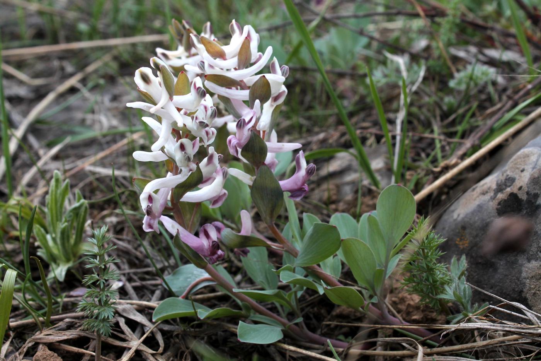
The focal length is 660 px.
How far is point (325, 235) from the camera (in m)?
0.244
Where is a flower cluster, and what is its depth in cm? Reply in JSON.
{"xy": [203, 122], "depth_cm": 23.3}
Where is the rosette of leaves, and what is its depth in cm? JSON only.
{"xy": [62, 227], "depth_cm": 30.9}
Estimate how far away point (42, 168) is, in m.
0.417
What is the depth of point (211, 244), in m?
0.247
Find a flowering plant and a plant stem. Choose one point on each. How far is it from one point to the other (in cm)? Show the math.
Flowering plant: at (265, 190), depth ≈ 24.2 cm
Plant stem: at (336, 284), depth ≈ 26.4 cm
Gap across the image ≈ 4.7 cm
Depth gap = 26.4 − 24.2 = 2.2 cm
Total distance = √(gap across the image² + depth gap²) = √(4.7² + 2.2²) = 5.2 cm
